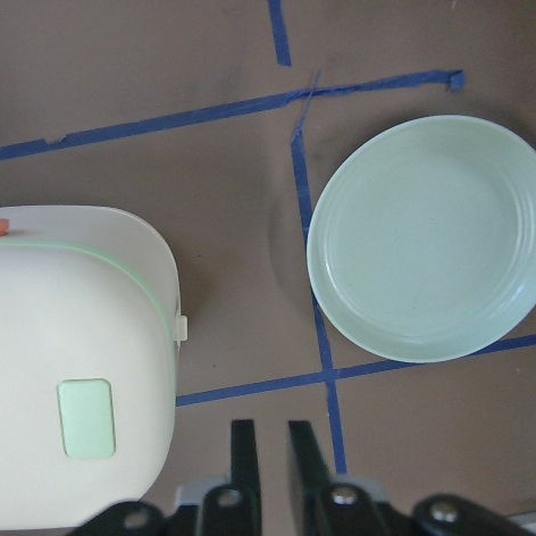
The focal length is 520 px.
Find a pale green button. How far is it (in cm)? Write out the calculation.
Location: (85, 400)
Opposite edges: (61, 421), (112, 417)
Apparent span = √((112 − 61)² + (421 − 417)²) = 51 px
Physical span ≈ 2.5 cm
Distance = focal length × physical span / apparent span = 520 × 2.5 / 51 = 25.5 cm
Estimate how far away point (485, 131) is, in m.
0.39
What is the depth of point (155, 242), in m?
0.37
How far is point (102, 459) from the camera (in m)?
0.27
